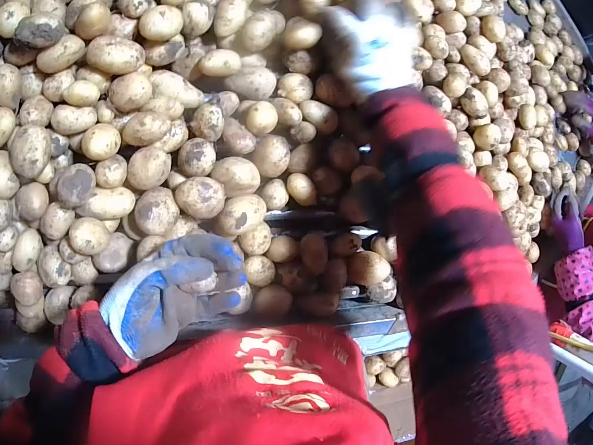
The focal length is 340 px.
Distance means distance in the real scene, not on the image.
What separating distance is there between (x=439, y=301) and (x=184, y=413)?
0.20 m

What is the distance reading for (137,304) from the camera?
0.847ft

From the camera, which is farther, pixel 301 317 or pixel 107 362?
pixel 301 317

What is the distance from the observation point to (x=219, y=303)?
12.56 inches

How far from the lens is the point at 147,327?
0.908ft

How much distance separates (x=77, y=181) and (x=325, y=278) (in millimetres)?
332

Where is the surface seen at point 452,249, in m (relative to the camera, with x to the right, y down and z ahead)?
(0.121, 0.016, 0.238)

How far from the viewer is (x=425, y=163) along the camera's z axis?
0.961 ft

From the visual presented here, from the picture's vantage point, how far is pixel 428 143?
11.62 inches

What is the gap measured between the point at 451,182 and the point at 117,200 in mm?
341

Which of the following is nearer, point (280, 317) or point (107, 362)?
point (107, 362)

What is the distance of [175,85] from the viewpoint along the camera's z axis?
359 mm

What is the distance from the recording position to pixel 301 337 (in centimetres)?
35.2

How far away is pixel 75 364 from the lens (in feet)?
0.75

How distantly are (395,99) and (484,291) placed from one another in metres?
0.21

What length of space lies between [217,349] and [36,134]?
0.28 metres

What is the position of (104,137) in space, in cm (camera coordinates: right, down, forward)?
(-19.2, -9.6, 29.9)

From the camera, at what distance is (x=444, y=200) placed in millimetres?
260

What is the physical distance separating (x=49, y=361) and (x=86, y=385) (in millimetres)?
47

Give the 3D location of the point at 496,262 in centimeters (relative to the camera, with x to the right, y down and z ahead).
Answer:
(15.0, 2.2, 21.7)
